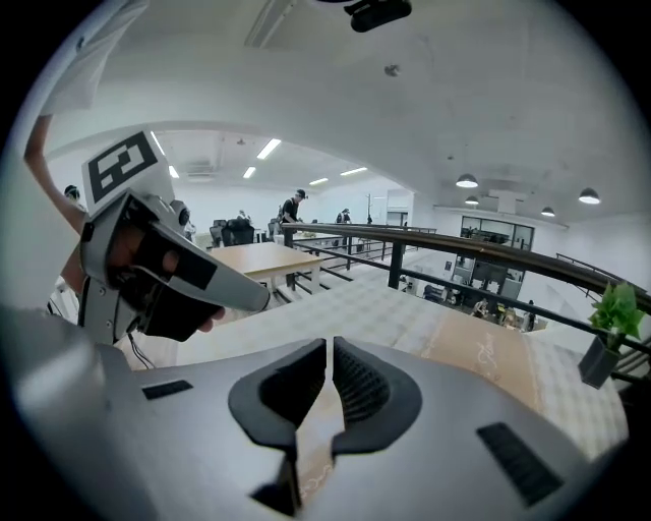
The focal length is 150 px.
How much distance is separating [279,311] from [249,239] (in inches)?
87.59

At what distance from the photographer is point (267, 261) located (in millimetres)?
1116

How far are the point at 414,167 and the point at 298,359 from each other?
443.2cm

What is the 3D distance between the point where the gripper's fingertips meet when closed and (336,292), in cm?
53.1

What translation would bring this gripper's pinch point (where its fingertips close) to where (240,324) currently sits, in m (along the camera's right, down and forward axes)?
(-0.262, 0.128, 0.301)

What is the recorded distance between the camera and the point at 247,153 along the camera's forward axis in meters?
3.454

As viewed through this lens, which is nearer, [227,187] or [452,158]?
[452,158]

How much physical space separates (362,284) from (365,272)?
2.186 meters

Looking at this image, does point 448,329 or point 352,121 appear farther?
point 352,121

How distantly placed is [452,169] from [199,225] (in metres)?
7.562

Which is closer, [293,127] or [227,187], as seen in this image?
[293,127]

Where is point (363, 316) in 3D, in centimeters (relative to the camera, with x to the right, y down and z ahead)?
(10.8, 17.0, 47.1)

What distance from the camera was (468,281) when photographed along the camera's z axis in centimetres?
473.3

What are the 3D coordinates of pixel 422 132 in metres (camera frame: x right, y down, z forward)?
(1.805, -2.556, 2.174)

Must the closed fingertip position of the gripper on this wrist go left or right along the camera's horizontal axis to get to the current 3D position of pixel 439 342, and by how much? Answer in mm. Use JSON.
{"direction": "right", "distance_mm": 305}

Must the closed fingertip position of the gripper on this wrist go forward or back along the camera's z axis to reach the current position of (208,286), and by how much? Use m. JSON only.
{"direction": "back", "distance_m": 0.023}

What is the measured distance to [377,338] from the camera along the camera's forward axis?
376mm

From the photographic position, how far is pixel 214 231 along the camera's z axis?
280.2 centimetres

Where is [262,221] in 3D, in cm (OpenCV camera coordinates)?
(-234.7, -149.3, 503.6)

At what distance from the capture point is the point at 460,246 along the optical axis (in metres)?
0.574

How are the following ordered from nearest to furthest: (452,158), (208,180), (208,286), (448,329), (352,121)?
1. (208,286)
2. (448,329)
3. (352,121)
4. (452,158)
5. (208,180)

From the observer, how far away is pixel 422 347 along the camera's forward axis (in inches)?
12.98

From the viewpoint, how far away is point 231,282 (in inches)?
3.76

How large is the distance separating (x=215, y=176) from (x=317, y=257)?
518.5cm

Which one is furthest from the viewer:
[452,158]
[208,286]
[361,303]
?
[452,158]

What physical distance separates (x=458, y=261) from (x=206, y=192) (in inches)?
360.22

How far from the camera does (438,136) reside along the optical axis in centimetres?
213.3
